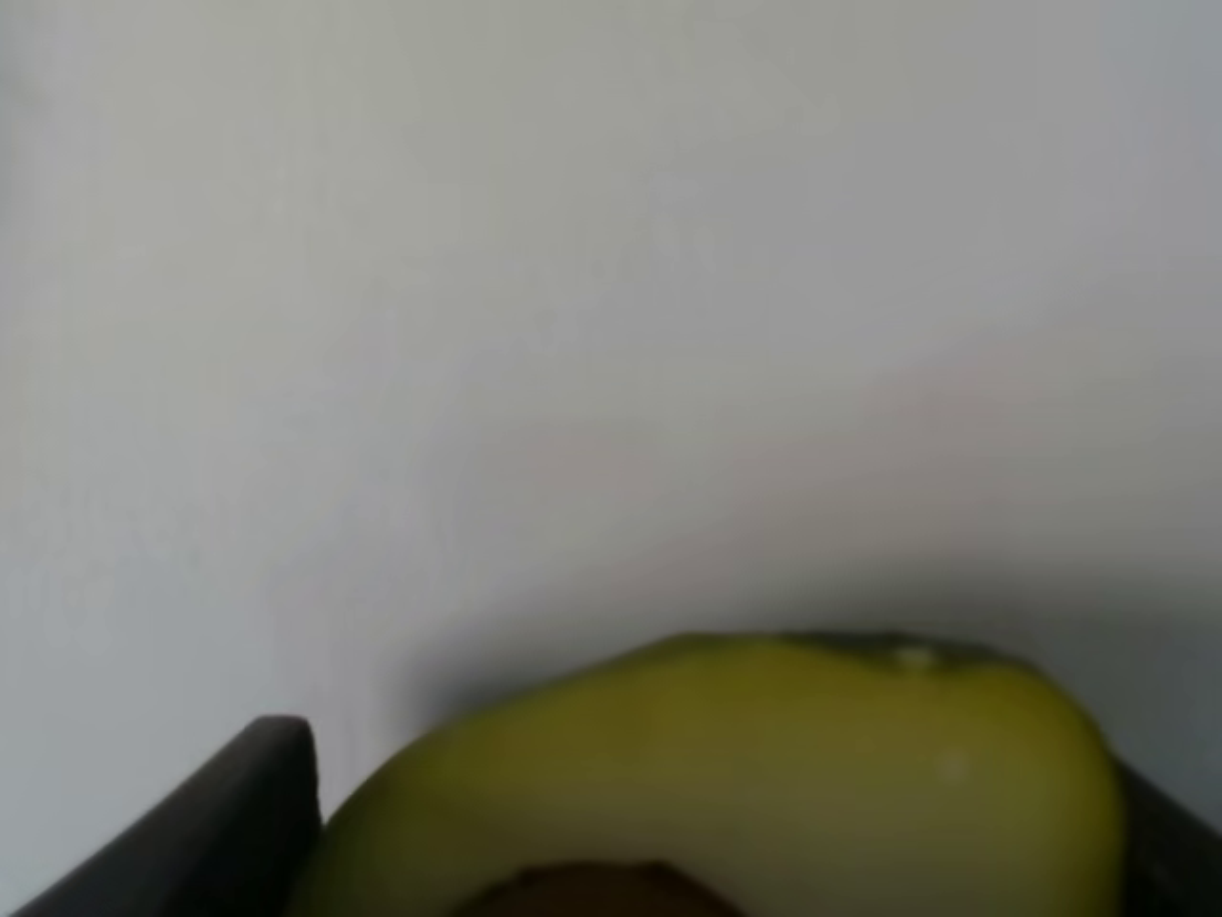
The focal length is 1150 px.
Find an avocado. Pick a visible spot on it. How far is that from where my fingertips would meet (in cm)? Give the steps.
Where the fingertips would meet: pixel (651, 761), depth ≈ 12.0 cm
Avocado: pixel (745, 774), depth ≈ 8.6 cm
Forward = object depth − fingertip depth = 8.6 − 12.0 = -3.4 cm
Right of the fingertips ≈ 0.6 cm
Down from the fingertips ≈ -0.8 cm
Distance = √(forward² + right² + down²) = √((-3.4)² + 0.6² + (-0.8)²) = 3.5 cm
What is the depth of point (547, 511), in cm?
11.8
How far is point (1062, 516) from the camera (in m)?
0.110
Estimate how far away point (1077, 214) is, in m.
0.101
